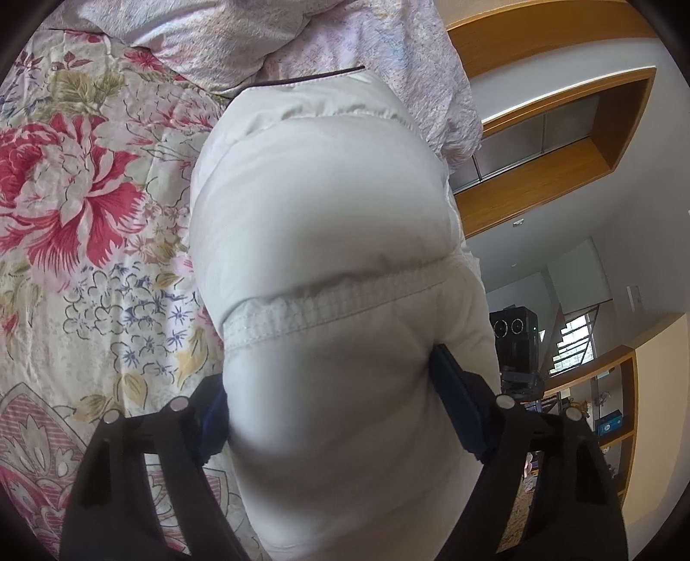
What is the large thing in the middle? It is a puffy white padded item that looks like part of a quilted jacket.
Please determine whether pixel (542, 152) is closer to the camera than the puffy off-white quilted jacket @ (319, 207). no
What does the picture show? A gripper's two dark jaws are around a puffy white padded item on a flowered bed, with wooden shelving and a white wall in the room at the right.
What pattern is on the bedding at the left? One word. Floral
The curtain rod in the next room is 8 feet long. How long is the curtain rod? 8 feet long
